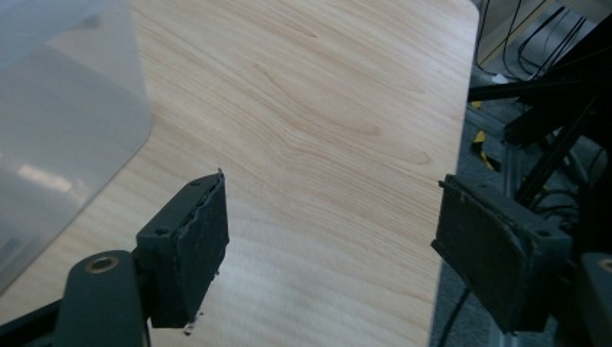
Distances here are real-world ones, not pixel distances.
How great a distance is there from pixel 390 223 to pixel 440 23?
0.22 metres

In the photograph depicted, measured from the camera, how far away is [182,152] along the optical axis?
0.18 meters

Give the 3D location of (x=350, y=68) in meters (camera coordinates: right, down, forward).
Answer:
(0.035, -0.081, 0.244)

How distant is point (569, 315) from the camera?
6.2 cm

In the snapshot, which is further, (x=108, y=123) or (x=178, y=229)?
(x=108, y=123)

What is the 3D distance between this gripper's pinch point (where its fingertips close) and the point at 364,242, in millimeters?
82

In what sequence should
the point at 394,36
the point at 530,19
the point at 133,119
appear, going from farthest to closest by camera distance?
the point at 530,19 → the point at 394,36 → the point at 133,119

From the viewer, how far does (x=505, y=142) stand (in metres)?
1.11

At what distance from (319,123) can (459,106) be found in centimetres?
13.0

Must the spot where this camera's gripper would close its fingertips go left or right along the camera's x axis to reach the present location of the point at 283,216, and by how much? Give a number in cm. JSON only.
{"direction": "left", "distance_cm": 2.1}

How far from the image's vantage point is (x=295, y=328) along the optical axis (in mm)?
152

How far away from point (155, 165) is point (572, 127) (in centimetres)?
117.8

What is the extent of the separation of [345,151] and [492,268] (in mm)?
139

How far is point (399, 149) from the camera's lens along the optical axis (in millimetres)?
221

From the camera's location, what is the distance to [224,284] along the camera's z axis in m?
0.15

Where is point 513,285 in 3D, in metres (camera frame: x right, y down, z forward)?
(0.046, 0.025, 0.069)

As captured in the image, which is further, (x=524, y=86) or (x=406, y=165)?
(x=524, y=86)

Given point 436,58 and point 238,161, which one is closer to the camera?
point 238,161

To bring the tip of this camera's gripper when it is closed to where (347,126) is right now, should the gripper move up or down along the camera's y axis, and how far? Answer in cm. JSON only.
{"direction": "up", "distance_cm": 3.9}

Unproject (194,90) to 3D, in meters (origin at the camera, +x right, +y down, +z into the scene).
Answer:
(-0.070, -0.052, 0.198)

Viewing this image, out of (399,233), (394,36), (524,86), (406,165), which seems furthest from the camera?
(524,86)

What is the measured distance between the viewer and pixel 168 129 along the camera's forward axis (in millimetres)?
181

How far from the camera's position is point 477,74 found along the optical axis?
47.61 inches

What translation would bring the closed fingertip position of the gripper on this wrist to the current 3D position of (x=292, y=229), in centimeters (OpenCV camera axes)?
(-1.6, 2.4, 6.2)

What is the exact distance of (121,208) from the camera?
156 millimetres

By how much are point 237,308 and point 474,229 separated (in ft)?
0.37

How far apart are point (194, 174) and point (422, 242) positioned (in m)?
0.14
